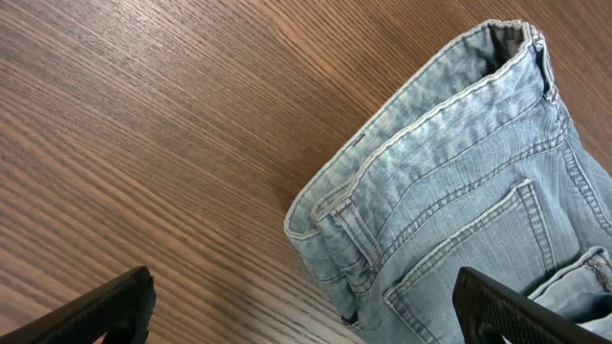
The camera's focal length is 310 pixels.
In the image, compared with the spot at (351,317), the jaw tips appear higher.
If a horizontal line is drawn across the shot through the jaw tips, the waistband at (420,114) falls above it.
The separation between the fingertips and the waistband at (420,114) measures 14.9 cm.
